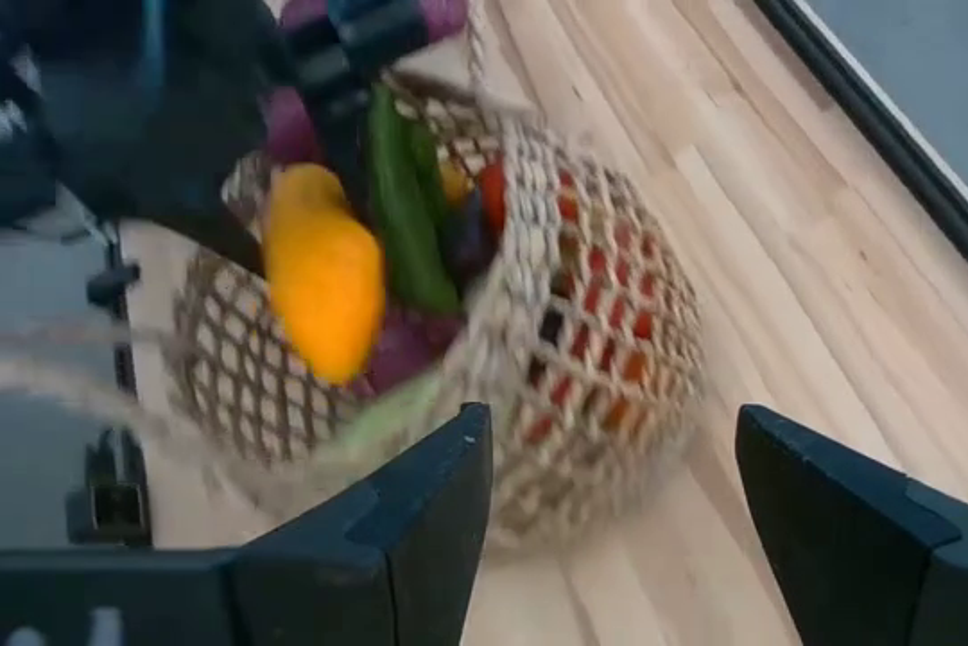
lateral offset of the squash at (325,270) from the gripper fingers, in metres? left 0.125 metres
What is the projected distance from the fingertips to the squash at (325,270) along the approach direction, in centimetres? approx. 17.1 centimetres
